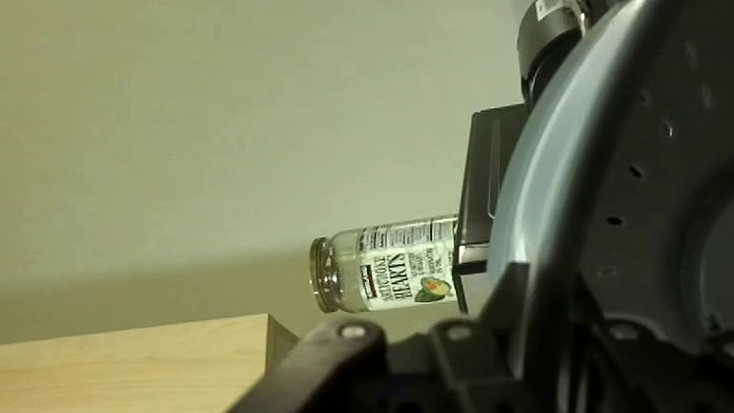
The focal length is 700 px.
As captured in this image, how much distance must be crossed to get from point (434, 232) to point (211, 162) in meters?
0.706

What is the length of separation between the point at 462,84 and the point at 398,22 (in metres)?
0.183

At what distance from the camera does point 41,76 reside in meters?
1.469

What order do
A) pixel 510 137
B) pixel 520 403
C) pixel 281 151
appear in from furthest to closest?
pixel 281 151, pixel 510 137, pixel 520 403

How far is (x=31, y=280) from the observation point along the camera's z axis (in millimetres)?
1320

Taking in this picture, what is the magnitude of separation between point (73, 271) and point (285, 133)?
46.0 centimetres

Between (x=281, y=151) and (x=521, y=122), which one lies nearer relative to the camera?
(x=521, y=122)

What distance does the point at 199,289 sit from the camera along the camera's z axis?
122.1cm

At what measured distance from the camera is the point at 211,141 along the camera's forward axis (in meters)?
1.313

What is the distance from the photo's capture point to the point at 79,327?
4.179ft

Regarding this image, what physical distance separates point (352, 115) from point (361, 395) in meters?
1.170

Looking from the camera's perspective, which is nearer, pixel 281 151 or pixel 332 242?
pixel 332 242

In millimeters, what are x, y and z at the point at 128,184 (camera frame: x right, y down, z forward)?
(-438, -40, 1328)

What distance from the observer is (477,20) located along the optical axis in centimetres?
127.2

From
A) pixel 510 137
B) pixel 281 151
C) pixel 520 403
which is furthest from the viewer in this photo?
pixel 281 151

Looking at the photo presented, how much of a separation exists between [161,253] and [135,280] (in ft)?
0.220

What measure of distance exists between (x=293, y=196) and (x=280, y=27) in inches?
13.86

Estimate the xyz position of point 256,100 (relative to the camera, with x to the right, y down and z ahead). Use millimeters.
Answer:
(-202, -194, 1320)

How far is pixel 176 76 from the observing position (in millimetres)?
1383

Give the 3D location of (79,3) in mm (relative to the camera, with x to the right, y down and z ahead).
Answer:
(-591, -419, 1512)

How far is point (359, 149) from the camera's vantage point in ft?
4.041

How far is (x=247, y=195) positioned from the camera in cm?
125.7

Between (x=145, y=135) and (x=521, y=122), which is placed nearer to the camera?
(x=521, y=122)
